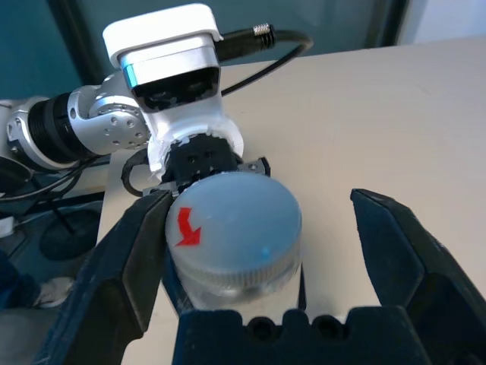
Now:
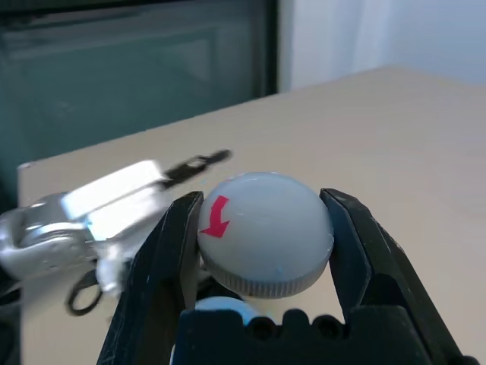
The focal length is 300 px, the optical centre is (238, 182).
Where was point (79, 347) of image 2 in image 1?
hidden
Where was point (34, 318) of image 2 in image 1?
[108, 202]
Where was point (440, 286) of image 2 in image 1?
out of view
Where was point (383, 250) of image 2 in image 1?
on the gripper
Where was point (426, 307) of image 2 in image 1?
on the gripper
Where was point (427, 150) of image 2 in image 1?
out of view
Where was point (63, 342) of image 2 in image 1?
hidden
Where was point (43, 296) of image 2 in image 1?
[118, 187]
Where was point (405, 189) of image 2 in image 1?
out of view
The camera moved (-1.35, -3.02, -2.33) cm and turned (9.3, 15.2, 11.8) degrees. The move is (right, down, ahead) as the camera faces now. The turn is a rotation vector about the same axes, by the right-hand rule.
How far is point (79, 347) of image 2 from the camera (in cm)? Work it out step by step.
In image 1: hidden, so can't triangulate
Estimated depth: about 33.2 cm
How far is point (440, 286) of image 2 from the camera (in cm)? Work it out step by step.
In image 1: out of view, so can't triangulate
Estimated depth: about 37.3 cm
